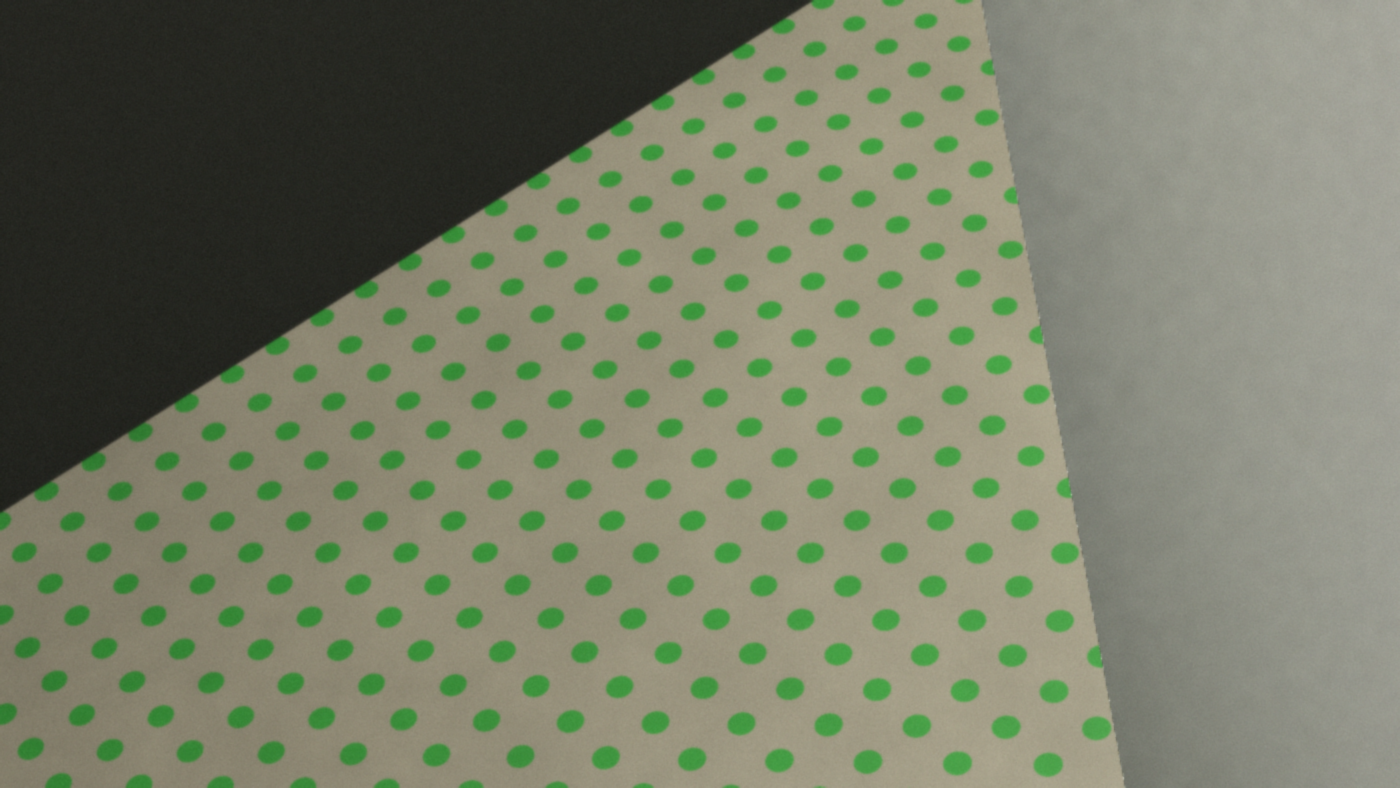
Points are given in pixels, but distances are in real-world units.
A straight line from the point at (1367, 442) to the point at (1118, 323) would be 0.026 m long.
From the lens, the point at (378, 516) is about 1.013 m away.
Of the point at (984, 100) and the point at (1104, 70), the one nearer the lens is the point at (1104, 70).
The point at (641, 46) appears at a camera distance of 1.112 m.
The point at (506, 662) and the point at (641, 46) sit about 0.260 m from each other.
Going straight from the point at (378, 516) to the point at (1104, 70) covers 0.756 m.
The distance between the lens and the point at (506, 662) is 0.962 m.
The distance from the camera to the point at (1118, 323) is 0.296 m.
